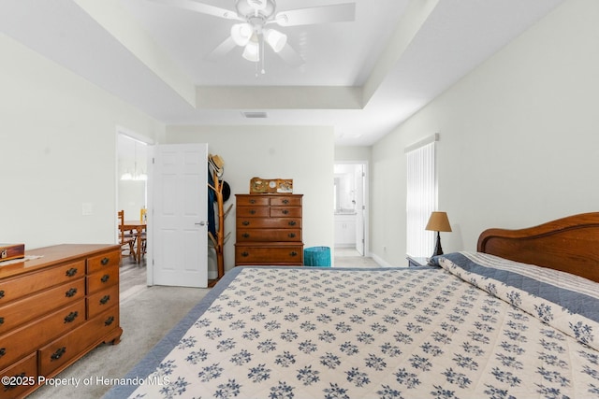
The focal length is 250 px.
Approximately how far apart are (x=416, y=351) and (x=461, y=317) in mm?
430

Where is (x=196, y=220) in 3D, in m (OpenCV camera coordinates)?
(-1.51, 0.30, 3.71)

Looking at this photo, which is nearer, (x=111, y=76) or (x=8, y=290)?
(x=8, y=290)

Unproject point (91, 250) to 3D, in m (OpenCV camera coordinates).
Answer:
(-1.67, 0.41, 2.04)

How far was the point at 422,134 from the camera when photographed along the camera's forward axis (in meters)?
3.35

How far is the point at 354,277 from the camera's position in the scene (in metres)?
1.87

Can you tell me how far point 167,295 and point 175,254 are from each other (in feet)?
1.95

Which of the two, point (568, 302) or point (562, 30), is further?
point (562, 30)

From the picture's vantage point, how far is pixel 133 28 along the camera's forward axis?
7.06ft

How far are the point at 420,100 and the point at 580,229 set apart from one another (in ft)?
7.17

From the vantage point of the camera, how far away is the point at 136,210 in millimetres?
7645

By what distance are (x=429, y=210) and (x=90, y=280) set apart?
3.55 meters

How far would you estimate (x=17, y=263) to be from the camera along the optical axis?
1.62 m

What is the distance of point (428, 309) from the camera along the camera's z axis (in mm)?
1282

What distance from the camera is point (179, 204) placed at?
3752 millimetres

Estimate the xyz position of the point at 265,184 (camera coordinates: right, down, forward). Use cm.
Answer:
(-51, -22, 379)

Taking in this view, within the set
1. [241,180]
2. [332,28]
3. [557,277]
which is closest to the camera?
[557,277]

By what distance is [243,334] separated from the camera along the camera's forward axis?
105cm

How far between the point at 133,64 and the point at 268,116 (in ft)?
5.78

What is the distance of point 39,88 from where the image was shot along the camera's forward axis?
213 cm

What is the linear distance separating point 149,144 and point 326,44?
288cm

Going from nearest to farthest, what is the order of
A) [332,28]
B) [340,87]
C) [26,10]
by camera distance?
[26,10] < [332,28] < [340,87]

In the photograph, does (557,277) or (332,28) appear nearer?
(557,277)
